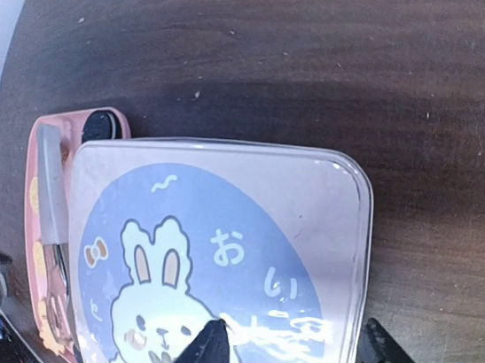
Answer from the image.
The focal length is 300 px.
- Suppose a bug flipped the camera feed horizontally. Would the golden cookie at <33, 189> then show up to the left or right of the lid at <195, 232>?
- right
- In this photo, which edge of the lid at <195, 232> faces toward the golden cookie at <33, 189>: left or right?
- left
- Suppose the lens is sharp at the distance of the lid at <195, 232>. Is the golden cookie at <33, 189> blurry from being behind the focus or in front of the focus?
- behind the focus
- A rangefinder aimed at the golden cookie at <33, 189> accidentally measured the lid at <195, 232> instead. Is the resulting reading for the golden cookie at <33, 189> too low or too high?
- too low
